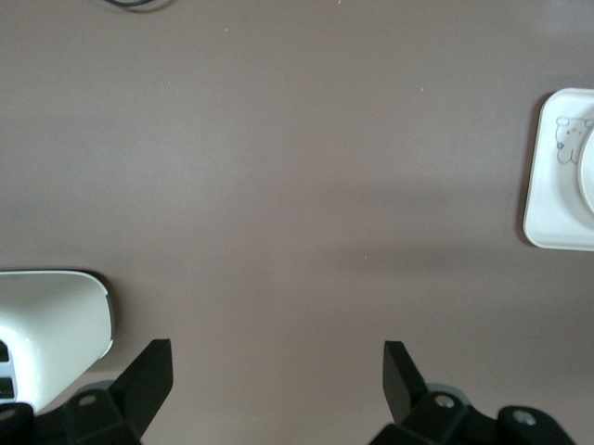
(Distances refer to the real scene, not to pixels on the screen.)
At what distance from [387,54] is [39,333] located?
0.54 metres

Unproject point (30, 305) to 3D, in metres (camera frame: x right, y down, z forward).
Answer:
(-0.297, 0.087, 0.393)

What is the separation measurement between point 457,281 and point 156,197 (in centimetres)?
45.1

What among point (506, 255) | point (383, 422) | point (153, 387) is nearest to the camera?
point (153, 387)

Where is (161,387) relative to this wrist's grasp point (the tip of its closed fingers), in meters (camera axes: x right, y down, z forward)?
(-0.044, 0.001, -0.023)

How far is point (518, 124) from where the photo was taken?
49.8 cm

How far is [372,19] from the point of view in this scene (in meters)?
0.48

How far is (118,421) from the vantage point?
0.09 meters

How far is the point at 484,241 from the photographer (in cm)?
52.1

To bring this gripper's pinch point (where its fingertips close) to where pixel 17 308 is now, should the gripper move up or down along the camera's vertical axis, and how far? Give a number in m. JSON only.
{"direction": "down", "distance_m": 0.025}

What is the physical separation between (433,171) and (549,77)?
20.1 cm

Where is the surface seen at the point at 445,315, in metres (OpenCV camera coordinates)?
(0.218, 0.134, 0.536)

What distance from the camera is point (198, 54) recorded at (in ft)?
1.57

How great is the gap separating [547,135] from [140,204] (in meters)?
0.58

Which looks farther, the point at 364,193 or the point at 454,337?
the point at 454,337

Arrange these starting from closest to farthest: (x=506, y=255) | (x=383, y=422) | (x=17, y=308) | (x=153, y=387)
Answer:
(x=153, y=387)
(x=17, y=308)
(x=506, y=255)
(x=383, y=422)

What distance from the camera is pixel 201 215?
509 millimetres

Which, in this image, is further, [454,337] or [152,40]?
[454,337]

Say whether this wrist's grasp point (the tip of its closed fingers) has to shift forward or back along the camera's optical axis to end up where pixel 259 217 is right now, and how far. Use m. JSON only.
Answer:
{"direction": "forward", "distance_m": 0.346}

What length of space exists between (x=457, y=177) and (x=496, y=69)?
0.503 feet

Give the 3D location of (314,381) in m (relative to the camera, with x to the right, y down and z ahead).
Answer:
(0.022, 0.237, 0.547)

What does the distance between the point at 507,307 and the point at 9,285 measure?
685 millimetres

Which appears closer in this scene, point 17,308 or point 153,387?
point 153,387

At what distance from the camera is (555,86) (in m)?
0.49

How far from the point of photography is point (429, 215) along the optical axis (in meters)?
0.51

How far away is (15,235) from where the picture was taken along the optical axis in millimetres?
508

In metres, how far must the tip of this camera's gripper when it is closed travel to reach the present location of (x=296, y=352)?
0.40
